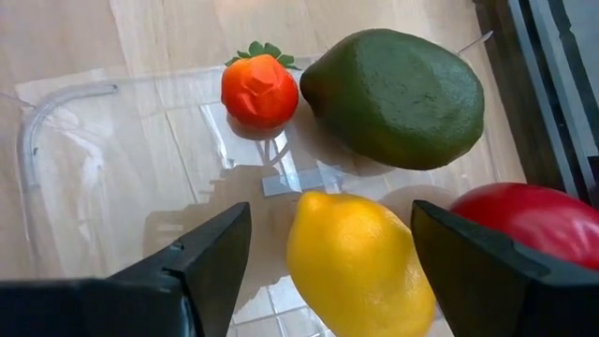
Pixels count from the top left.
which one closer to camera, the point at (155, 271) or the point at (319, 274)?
point at (155, 271)
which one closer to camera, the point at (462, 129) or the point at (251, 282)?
point at (462, 129)
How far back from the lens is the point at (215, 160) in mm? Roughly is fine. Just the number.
145
